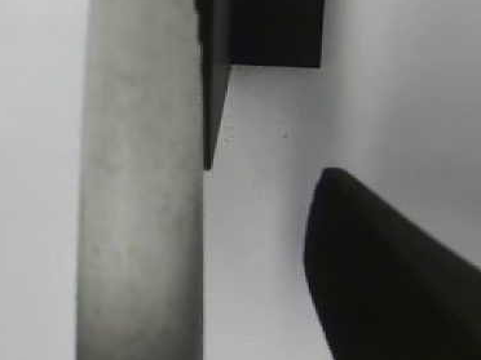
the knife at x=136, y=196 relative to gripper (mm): left by 2, up by 25, back by 27
